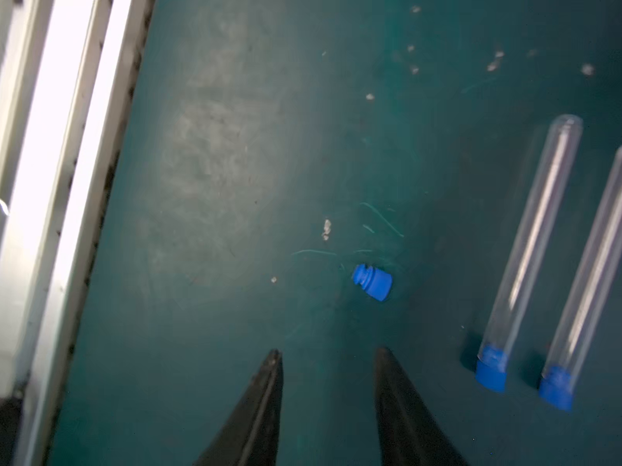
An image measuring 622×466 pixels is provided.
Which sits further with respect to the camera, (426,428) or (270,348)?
(270,348)

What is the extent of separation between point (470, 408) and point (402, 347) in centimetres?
6.0

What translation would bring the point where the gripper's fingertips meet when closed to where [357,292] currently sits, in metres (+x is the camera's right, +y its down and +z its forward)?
(0.024, -0.011, 0.065)

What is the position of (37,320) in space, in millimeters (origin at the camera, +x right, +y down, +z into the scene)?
(-159, 47, 163)

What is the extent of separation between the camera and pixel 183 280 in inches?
6.30

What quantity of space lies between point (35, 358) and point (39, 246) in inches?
2.45

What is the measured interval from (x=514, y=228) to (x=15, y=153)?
0.298 meters

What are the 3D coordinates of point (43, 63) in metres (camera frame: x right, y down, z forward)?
(-0.148, -0.088, 0.147)

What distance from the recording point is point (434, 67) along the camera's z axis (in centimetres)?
15.1

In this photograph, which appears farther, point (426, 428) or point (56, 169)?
point (56, 169)

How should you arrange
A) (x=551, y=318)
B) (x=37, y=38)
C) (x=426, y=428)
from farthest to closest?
(x=551, y=318), (x=37, y=38), (x=426, y=428)

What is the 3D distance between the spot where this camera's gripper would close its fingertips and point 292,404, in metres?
0.090

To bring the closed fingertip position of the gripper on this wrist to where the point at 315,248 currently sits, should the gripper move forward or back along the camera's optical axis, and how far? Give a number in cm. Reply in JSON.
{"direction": "forward", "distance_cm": 6.2}

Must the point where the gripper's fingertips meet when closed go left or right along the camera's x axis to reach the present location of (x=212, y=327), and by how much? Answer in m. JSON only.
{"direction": "left", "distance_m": 0.063}

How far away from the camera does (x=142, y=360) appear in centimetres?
16.4

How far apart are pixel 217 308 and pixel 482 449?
19.2 centimetres

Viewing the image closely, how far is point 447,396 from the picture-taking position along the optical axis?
0.171 m

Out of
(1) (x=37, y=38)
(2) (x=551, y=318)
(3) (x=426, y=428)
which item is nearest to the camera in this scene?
(3) (x=426, y=428)

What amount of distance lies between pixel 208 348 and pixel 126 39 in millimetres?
173

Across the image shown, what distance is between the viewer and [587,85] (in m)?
0.153

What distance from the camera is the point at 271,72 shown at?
149mm

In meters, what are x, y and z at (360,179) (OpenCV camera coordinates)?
(0.031, -0.031, 0.156)

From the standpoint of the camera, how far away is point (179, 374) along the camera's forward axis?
0.165m

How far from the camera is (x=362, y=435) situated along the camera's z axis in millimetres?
172

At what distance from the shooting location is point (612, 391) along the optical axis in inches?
6.83

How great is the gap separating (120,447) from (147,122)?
18.1 centimetres
